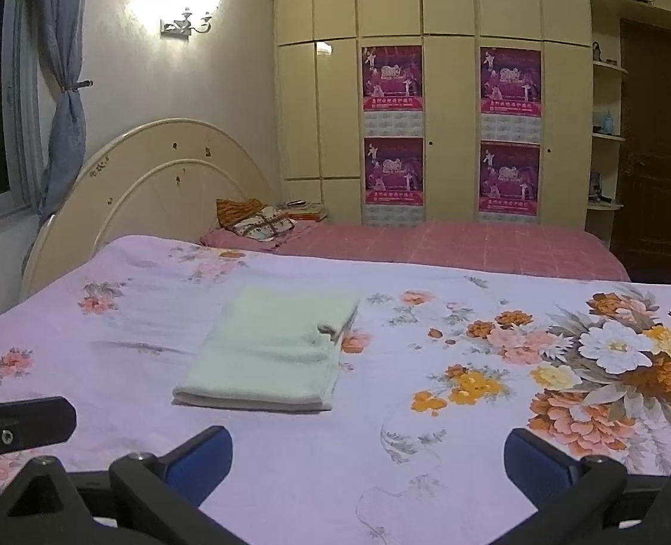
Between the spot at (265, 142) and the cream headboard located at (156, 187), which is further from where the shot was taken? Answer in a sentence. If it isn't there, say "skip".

I think the spot at (265, 142).

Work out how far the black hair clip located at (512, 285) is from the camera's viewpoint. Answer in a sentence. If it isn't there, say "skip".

skip

